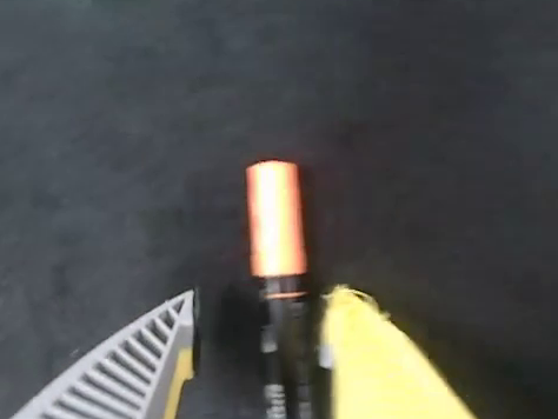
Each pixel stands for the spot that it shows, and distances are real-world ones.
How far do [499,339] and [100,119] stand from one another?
0.11 metres

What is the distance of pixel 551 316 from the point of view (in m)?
0.13

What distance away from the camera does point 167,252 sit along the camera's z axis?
13.3 centimetres

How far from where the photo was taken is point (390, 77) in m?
0.13

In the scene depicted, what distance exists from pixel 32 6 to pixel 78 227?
0.199 feet

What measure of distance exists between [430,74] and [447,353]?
6.7 centimetres

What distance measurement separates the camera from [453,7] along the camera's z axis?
13.5 cm

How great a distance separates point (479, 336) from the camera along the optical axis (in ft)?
0.43

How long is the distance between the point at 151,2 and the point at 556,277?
119 mm

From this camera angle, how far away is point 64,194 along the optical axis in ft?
0.44

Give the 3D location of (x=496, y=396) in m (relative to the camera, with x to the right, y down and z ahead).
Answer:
(0.050, 0.043, 0.131)

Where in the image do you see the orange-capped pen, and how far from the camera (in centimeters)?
(276, 221), 12.5 centimeters

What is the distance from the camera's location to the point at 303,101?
0.439 ft

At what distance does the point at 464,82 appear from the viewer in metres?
0.13

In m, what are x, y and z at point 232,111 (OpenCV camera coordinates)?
(-0.012, -0.025, 0.134)
